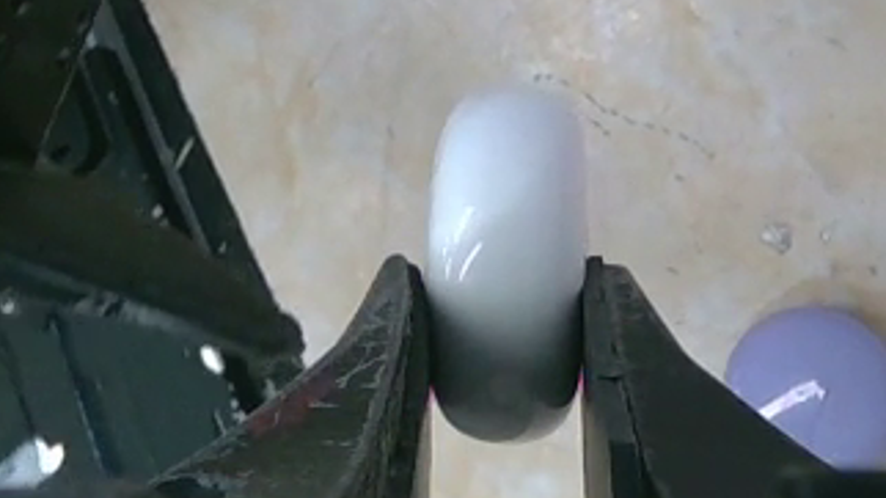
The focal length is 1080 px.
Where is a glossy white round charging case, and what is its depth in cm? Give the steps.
Pixel: (504, 237)
Opposite edges: (496, 442), (515, 87)
Span in the image = sqrt((515 - 496)^2 + (442 - 87)^2) = 356 px
True span: about 4.6 cm
Distance from the camera = focal length * true span / span in the image = 1080 * 4.6 / 356 = 14.0 cm
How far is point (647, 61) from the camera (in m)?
0.351
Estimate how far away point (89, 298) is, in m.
0.169
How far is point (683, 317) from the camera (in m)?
0.331
